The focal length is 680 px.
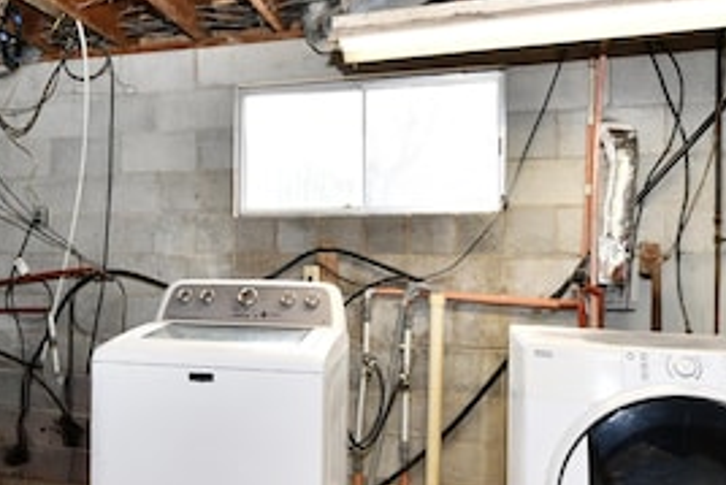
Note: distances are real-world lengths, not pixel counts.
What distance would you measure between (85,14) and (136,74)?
48 centimetres

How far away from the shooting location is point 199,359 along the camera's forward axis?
161 cm

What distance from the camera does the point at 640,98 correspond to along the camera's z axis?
9.48ft

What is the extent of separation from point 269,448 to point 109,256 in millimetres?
1877

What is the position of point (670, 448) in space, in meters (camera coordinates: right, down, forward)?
(0.66, 0.47, 1.66)

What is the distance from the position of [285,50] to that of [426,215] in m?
0.97

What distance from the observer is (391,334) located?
9.67ft

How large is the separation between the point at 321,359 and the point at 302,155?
1561 mm

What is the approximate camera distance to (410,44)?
236cm

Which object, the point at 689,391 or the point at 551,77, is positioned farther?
the point at 551,77

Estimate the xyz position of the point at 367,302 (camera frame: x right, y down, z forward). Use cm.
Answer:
(-2, 26, 294)

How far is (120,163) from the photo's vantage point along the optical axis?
10.3 ft

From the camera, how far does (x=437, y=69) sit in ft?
9.78

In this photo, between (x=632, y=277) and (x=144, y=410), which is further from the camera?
(x=632, y=277)

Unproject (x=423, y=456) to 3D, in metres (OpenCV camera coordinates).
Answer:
(0.22, 0.91, 2.91)

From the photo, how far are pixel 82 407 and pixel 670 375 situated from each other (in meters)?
2.57

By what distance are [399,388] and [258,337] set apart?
1143mm

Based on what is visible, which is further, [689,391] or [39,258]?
[39,258]

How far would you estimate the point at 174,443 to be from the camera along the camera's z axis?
1.60 meters

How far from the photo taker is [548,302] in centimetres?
281

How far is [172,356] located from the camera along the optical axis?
161cm
